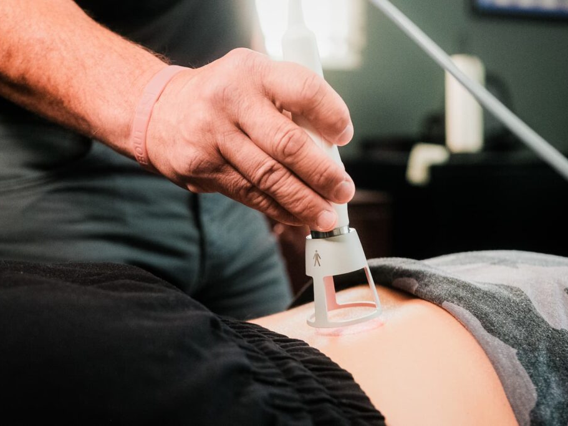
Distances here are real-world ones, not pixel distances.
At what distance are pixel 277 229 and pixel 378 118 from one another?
2.44 metres

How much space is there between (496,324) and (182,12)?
73 centimetres

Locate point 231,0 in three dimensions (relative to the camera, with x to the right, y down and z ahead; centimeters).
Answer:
(-10, -39, 101)

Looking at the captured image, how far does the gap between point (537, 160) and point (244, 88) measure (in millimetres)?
2748

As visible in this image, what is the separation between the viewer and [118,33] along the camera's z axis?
0.89 meters

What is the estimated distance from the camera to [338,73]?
3631 millimetres

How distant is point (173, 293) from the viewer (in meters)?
0.39

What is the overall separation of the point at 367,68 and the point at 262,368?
3.58m

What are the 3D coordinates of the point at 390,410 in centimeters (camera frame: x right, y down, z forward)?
(8, 14, 40)

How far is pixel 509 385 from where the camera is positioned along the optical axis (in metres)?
0.43

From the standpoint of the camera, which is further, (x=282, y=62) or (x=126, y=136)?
(x=126, y=136)

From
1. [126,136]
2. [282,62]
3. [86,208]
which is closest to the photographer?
[282,62]

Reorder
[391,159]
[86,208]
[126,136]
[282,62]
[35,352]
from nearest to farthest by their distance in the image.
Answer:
[35,352] < [282,62] < [126,136] < [86,208] < [391,159]

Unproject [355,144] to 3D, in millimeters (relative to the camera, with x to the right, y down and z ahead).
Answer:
(493, -476, 3774)

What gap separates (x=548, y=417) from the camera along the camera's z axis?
0.42 m

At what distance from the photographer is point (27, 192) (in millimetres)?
775

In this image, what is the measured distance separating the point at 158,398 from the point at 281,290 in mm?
771

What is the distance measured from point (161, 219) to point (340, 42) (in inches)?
118

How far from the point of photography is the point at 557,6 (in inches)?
165

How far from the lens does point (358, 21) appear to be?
363 cm

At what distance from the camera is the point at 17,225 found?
2.49ft

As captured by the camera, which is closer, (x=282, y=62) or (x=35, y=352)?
(x=35, y=352)
